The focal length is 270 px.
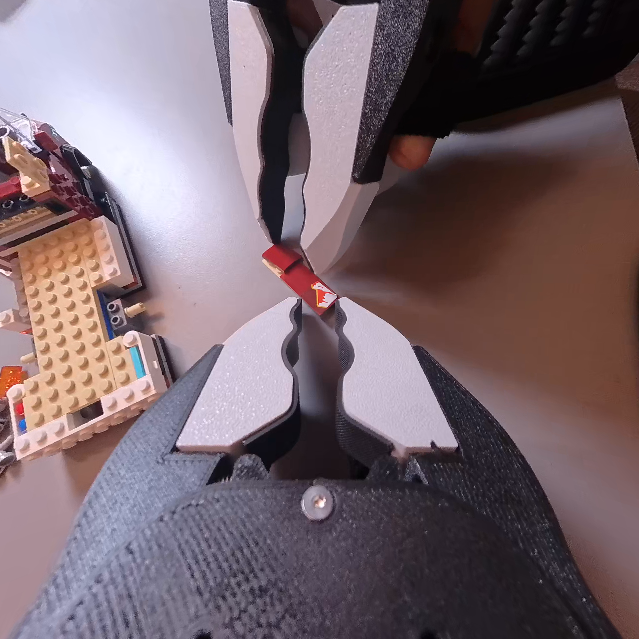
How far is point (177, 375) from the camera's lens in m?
0.143

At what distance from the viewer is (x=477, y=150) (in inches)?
6.81

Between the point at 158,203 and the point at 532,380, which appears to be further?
the point at 158,203

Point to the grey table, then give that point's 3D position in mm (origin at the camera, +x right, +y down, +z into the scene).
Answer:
[484,311], at (89, -4, 145)

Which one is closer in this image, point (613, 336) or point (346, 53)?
point (346, 53)

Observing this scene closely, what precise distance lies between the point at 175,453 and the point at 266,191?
11.8cm

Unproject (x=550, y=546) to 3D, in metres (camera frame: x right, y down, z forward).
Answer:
(0.041, 0.041, 0.048)

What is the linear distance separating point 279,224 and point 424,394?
11.7cm

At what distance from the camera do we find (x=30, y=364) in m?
0.148

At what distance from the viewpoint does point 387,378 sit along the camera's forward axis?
8.2cm

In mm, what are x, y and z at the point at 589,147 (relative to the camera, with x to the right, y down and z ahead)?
(170, -108, 169)

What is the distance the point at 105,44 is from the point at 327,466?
356 mm

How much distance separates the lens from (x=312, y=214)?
0.112 m

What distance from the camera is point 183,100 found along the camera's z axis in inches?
7.78

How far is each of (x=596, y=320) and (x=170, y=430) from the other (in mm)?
198

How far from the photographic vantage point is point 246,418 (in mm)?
69

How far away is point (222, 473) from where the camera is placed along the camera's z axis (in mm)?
61

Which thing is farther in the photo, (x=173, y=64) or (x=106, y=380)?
(x=173, y=64)
